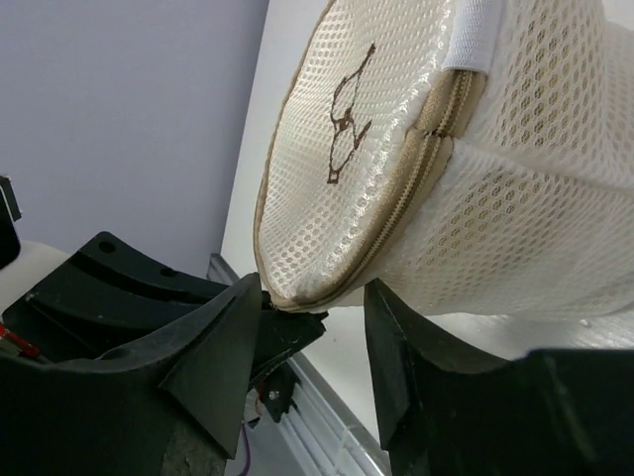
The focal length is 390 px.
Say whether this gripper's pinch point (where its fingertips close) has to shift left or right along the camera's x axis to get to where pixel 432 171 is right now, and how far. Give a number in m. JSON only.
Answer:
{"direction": "right", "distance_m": 0.034}

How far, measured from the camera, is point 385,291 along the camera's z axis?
124mm

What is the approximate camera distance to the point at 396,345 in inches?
3.30

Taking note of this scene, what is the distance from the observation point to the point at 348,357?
379 mm

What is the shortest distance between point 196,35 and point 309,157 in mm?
607

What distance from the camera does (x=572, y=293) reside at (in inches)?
6.32

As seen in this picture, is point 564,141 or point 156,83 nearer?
point 564,141

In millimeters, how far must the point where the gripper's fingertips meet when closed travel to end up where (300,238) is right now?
24

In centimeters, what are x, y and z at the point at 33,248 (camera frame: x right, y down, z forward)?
(-14.5, 0.6, 19.1)

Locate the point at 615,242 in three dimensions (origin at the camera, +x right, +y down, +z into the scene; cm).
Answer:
(10.6, 0.2, 14.0)

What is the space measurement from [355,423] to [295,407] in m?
0.111

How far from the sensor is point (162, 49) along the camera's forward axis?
0.638 m

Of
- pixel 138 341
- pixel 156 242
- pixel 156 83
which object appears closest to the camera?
pixel 138 341

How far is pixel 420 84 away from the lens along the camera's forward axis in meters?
0.107

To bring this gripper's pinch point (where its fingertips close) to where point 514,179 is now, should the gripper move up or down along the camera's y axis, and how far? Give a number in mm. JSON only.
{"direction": "up", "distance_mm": 35}

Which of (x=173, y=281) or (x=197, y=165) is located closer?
(x=173, y=281)

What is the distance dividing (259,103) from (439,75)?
595 millimetres

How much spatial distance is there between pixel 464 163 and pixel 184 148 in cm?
67.3

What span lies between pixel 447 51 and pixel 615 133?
0.221 feet

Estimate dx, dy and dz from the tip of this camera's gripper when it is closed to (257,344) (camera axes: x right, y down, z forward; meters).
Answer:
(-0.026, 0.031, 0.028)

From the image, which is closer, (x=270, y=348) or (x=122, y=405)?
(x=122, y=405)

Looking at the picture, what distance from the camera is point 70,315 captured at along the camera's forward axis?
163 millimetres

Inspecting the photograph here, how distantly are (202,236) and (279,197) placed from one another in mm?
602

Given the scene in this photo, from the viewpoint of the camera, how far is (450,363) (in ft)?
0.229

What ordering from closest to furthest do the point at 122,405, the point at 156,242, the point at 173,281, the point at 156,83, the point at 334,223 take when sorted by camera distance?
1. the point at 122,405
2. the point at 334,223
3. the point at 173,281
4. the point at 156,83
5. the point at 156,242

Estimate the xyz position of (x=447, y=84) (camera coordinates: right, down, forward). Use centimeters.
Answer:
(3.2, -3.9, 10.0)

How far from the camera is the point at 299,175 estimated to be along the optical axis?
0.182 metres
